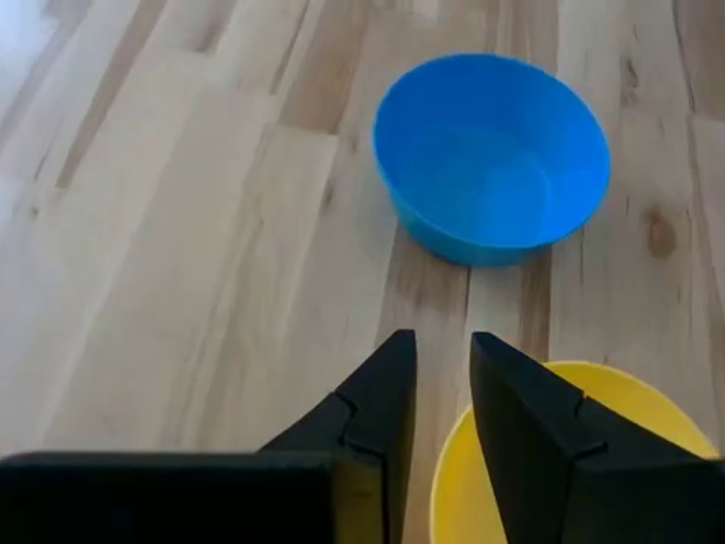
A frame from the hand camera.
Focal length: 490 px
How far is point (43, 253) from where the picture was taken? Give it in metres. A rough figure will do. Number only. 0.26
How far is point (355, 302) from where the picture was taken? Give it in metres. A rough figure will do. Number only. 0.25
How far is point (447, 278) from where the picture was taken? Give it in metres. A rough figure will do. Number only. 0.26
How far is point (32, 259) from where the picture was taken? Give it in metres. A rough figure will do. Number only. 0.26
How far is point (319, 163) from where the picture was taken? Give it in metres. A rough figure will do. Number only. 0.29
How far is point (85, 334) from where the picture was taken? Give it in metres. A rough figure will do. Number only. 0.24
